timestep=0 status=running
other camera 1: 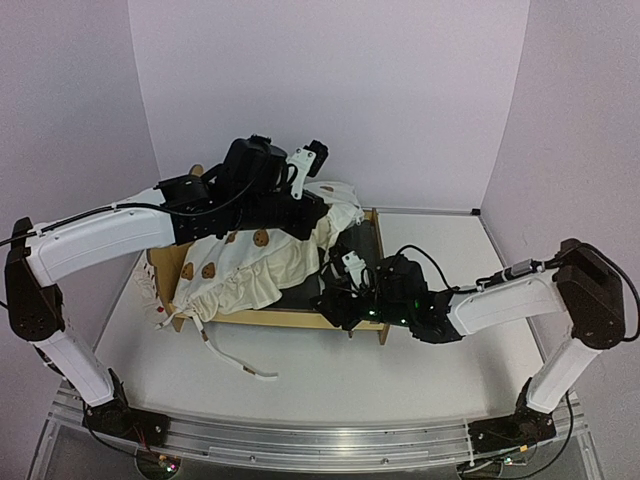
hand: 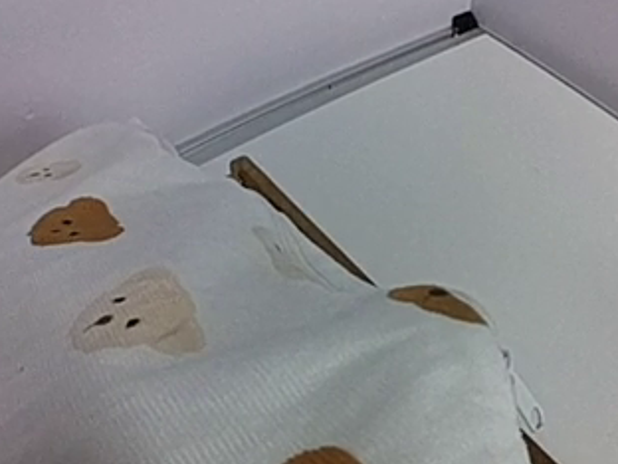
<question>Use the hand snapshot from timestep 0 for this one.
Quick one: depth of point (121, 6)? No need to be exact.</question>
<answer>52 centimeters</answer>
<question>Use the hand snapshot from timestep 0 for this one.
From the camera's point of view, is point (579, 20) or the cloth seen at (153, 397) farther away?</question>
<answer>point (579, 20)</answer>
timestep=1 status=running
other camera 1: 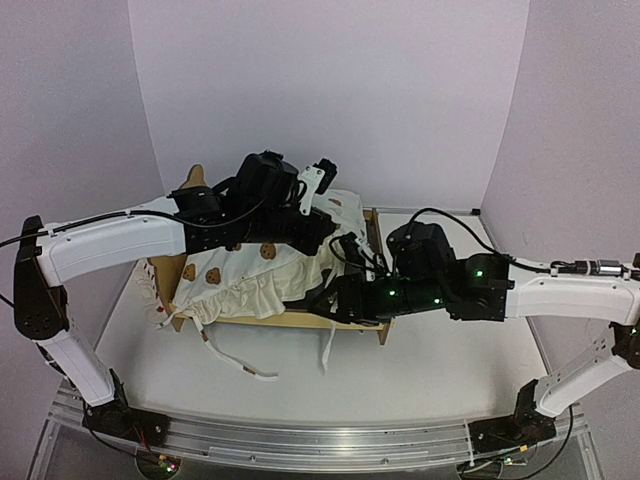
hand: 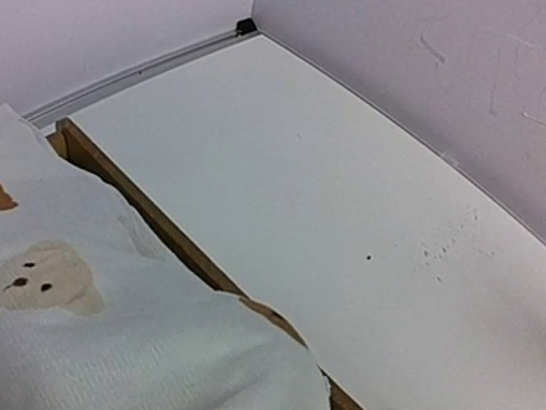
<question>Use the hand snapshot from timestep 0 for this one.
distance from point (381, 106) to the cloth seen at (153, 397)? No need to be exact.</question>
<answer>55 centimeters</answer>
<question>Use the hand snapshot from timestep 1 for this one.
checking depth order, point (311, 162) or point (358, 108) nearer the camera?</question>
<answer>point (311, 162)</answer>
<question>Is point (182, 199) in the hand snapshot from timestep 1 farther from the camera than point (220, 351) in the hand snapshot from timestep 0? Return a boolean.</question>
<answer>true</answer>
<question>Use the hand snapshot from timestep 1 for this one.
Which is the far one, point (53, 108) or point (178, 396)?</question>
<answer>point (53, 108)</answer>
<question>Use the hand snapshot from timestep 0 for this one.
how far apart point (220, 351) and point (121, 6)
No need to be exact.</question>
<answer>43 centimeters</answer>
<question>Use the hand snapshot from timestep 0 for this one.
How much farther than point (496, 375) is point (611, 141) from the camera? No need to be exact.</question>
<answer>49 centimeters</answer>
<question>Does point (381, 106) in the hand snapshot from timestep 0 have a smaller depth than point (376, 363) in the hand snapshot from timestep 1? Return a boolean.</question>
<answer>false</answer>
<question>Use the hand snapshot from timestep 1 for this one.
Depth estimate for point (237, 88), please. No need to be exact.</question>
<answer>66 centimeters</answer>
